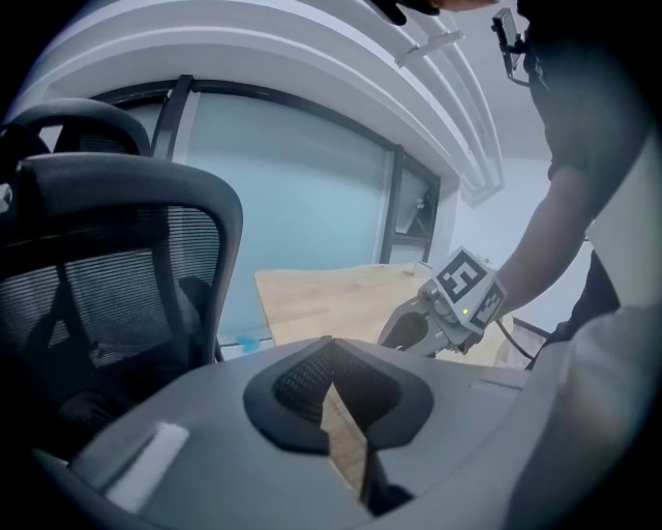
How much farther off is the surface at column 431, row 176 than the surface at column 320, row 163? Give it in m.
0.77 meters
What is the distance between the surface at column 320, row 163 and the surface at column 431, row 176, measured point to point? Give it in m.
1.75 meters
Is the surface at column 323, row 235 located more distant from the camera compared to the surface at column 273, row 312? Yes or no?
yes
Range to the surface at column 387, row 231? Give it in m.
1.52 meters
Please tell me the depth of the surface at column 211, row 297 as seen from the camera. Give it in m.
0.19 meters
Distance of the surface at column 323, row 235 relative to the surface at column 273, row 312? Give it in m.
0.92 meters
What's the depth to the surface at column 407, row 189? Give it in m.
1.81 meters
